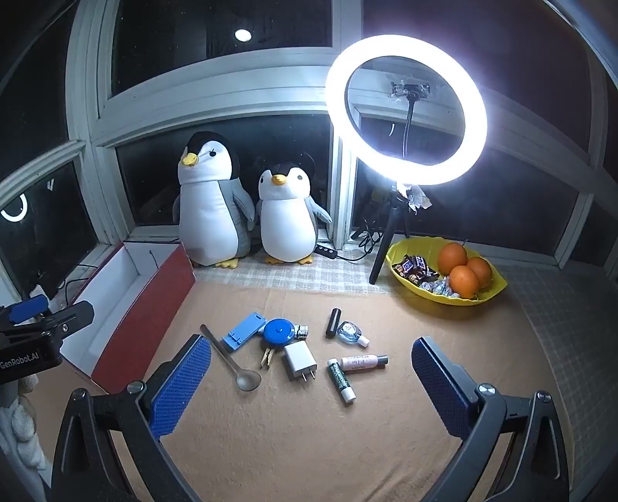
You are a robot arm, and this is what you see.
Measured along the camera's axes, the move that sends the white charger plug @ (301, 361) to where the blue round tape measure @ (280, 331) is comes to 0.03m left, 0.03m up and 0.04m forward.
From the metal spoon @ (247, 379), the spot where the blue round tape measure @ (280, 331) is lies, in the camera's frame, 0.04m right, 0.06m up and 0.05m forward.
